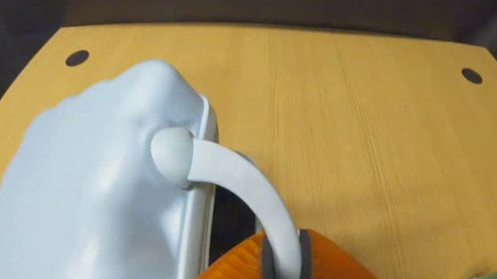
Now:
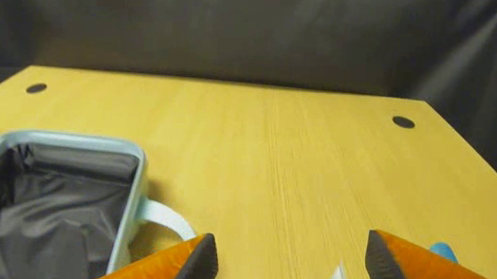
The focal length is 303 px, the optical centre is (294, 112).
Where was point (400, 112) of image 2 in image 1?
[467, 62]
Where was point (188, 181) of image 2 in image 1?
[293, 161]
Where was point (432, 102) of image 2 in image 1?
[492, 48]
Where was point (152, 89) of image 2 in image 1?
[217, 44]
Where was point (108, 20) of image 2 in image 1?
out of view
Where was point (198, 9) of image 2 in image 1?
out of view
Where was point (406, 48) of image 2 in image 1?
[477, 0]
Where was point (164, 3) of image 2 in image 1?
out of view
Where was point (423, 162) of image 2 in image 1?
[492, 126]
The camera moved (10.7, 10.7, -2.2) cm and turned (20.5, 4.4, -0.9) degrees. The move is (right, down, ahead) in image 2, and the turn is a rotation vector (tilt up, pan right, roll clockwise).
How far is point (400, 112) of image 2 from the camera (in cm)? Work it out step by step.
Same point in image 1: (467, 62)
Lens distortion: too large to triangulate
Depth by eye ≈ 67.6 cm
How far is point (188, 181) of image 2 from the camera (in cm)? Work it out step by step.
Same point in image 1: (293, 161)
Lens distortion: too large to triangulate
Depth by eye ≈ 37.3 cm
